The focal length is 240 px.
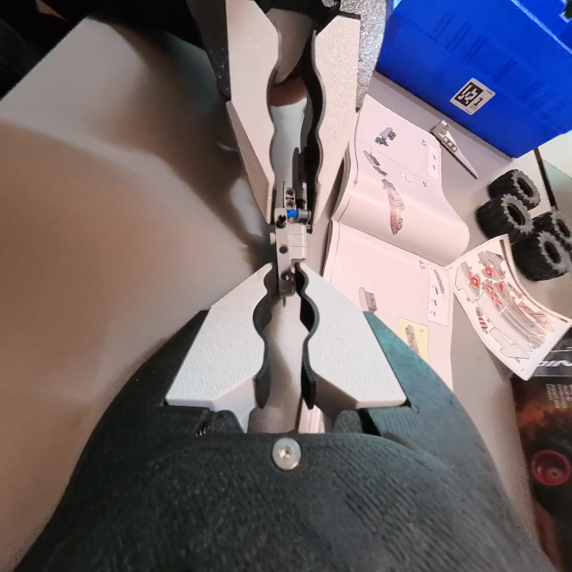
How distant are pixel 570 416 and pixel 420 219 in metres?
0.185

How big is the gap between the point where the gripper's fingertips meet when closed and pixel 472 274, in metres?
0.216

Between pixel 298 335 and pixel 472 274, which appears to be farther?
pixel 472 274

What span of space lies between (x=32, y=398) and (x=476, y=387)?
293 mm

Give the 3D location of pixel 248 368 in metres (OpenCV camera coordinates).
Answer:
(-0.011, 0.025, 0.071)

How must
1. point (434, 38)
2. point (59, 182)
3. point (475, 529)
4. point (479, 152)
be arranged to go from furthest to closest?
point (479, 152)
point (434, 38)
point (59, 182)
point (475, 529)

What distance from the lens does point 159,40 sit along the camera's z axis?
7.81 inches

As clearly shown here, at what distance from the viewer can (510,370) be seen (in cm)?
22.4

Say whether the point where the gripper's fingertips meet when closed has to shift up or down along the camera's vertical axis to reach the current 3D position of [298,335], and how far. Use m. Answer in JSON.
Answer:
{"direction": "down", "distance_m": 0.047}

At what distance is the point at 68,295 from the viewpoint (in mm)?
124

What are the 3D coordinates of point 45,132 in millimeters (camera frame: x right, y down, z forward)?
(-145, -93, 145)

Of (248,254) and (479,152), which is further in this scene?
(479,152)

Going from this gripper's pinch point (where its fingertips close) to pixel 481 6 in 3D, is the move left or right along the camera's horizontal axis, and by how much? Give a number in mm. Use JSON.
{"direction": "right", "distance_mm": 193}

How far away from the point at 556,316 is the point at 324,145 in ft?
1.012

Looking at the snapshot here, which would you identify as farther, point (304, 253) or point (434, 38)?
point (434, 38)

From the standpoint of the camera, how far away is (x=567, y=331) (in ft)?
0.784

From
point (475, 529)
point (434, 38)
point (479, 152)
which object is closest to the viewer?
point (475, 529)

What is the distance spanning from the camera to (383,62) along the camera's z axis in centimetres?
29.7

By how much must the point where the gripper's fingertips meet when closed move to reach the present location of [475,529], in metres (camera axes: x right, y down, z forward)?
(0.032, 0.055, -0.112)

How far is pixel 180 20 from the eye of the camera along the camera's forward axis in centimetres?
19.1

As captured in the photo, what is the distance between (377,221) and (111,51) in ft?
0.792

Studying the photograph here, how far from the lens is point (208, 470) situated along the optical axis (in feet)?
0.155

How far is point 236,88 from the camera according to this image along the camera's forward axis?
0.118 m

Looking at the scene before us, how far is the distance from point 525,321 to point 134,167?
1.228ft

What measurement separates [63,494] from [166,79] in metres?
0.265

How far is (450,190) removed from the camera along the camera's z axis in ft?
0.927

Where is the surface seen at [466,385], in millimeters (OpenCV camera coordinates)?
(150, 82, 199)
